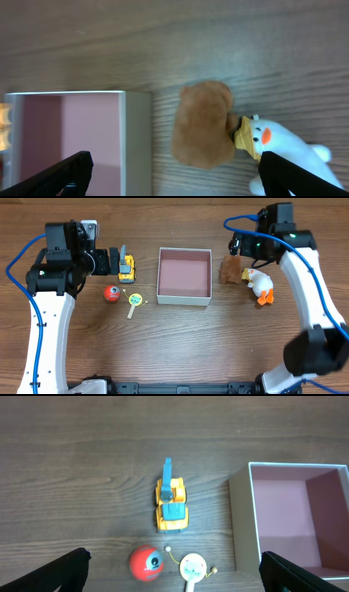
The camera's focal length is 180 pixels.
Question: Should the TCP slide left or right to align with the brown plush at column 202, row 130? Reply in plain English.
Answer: Looks like right.

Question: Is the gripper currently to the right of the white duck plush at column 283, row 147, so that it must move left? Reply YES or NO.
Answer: NO.

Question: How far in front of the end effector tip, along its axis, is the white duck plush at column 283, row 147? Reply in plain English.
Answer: Close to 8.8 cm.

